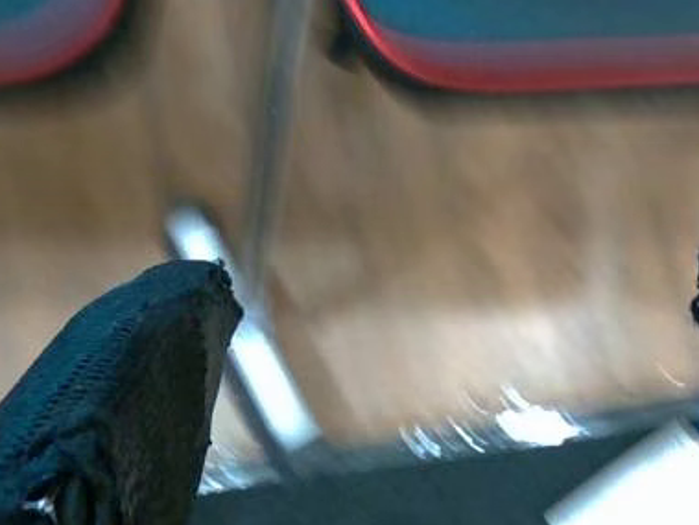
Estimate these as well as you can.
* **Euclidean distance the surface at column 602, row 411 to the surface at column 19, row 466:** 25.9 inches
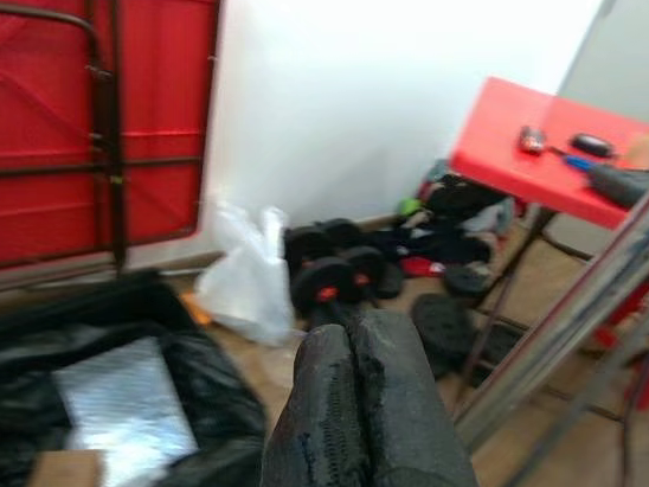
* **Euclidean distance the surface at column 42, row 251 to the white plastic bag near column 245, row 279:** 17.2 inches
